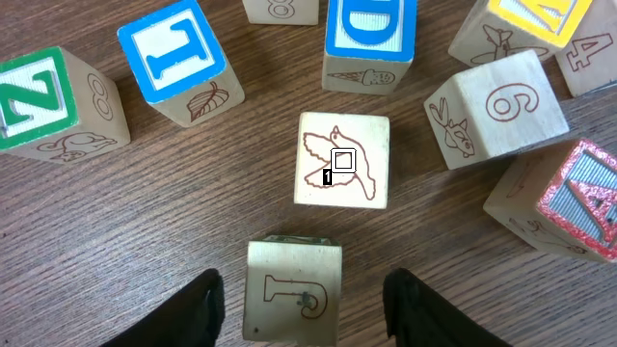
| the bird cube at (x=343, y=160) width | 29 millimetres |
